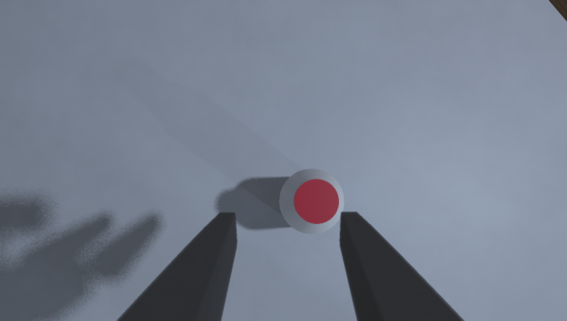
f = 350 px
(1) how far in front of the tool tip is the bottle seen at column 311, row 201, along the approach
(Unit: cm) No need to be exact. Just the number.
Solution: 10
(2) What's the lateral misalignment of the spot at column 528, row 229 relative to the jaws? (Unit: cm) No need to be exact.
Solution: right: 25
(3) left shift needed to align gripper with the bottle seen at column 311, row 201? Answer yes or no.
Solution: no
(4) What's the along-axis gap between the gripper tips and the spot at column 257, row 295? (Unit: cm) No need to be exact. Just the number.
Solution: 18
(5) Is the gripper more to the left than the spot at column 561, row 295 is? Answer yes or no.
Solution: yes
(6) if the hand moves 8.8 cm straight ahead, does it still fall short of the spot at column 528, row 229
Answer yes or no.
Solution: yes
